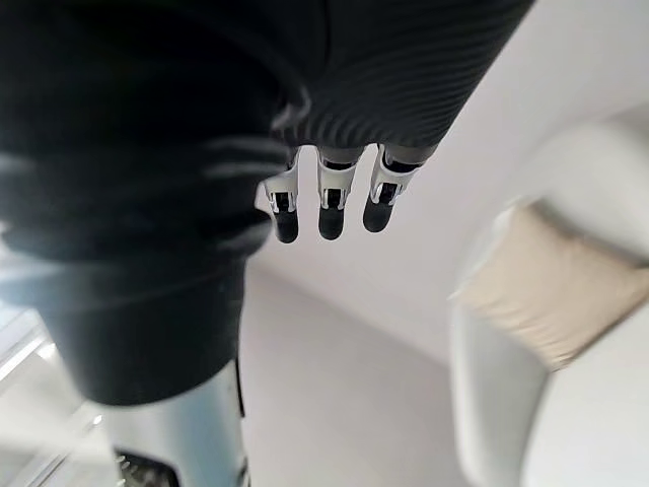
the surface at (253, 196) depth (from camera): 6cm
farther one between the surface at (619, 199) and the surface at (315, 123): the surface at (619, 199)
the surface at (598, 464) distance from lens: 49cm
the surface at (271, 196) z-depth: 17cm
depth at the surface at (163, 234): 5cm
